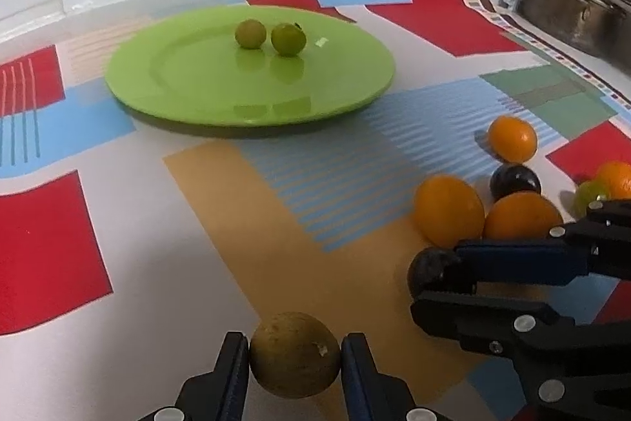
1. Would a 4.7 cm slot accommodate the brownish-green round fruit widthwise? Return a boolean.
true
2. checking depth order, the brownish-green round fruit or the green plate nearer the camera?
The brownish-green round fruit, by the look of it.
